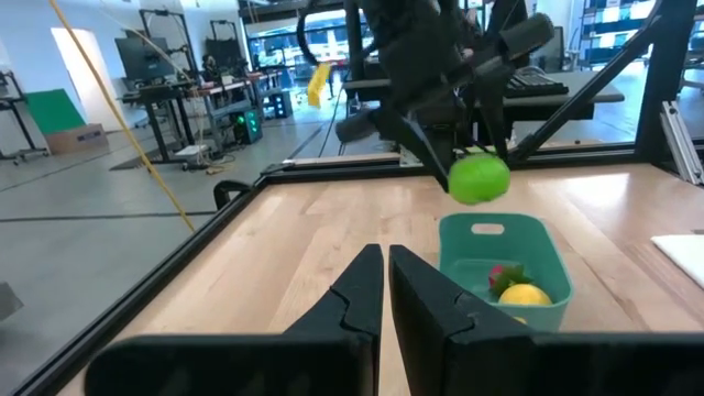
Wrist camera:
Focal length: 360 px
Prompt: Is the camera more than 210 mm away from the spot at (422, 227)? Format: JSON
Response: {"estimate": true}

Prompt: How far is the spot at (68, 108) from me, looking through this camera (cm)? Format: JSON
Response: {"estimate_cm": 468.9}

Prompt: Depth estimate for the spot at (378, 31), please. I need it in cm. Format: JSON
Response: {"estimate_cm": 27.3}

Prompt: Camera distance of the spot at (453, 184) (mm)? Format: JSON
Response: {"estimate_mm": 289}

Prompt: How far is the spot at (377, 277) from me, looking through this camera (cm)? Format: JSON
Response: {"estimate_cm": 8.2}

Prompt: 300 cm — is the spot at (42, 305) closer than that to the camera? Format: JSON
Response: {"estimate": true}

